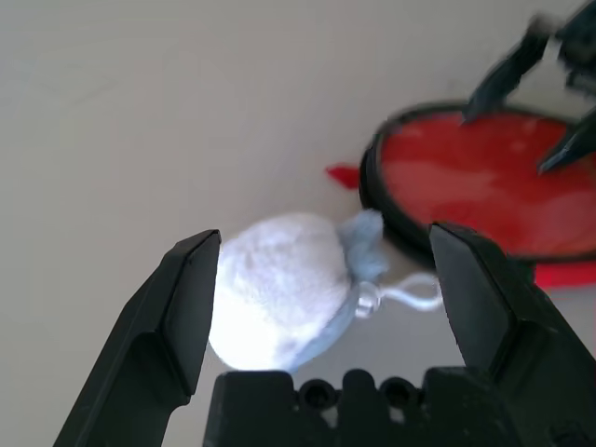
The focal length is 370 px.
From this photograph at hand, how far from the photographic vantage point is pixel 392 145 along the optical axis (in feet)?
0.98

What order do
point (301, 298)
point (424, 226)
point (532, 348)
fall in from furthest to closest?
point (424, 226) > point (301, 298) > point (532, 348)

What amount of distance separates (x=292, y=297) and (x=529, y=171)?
218mm

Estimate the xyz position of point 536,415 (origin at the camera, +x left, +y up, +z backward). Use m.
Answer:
(-0.048, -0.038, -0.072)

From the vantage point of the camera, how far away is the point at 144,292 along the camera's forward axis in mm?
86

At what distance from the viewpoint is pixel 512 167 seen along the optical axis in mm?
275

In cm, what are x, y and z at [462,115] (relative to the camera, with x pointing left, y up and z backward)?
(-13.9, 9.4, -30.9)

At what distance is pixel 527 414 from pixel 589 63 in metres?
0.28

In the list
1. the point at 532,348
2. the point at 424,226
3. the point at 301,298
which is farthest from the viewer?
the point at 424,226

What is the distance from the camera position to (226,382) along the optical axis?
0.206ft

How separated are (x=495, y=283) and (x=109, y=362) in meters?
0.08

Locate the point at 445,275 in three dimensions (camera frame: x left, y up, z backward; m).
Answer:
(-0.044, -0.015, -0.109)

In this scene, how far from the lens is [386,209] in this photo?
25.1cm

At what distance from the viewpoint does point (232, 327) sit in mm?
159

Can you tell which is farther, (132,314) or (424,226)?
(424,226)

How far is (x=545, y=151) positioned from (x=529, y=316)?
256 mm

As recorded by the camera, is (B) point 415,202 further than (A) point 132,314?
Yes

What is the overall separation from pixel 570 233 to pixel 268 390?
253 millimetres

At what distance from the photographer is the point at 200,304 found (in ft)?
0.33

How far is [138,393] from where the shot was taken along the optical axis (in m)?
0.07

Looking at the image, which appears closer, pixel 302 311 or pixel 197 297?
pixel 197 297

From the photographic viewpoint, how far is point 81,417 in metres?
0.06
